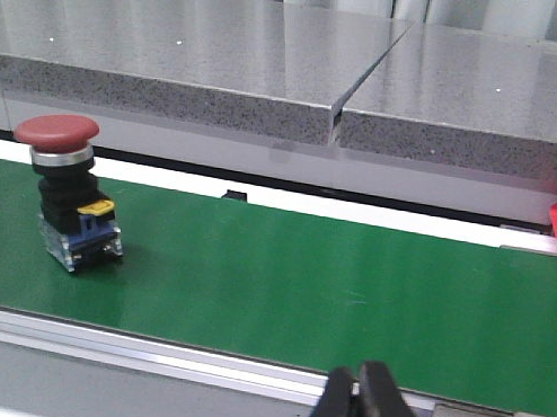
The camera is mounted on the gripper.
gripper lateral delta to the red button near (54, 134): Left 6 in
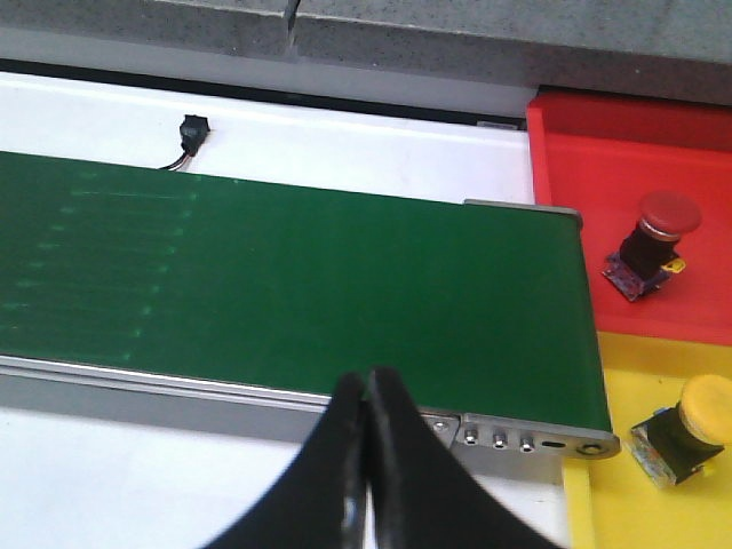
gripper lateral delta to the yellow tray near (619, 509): Right 6 in
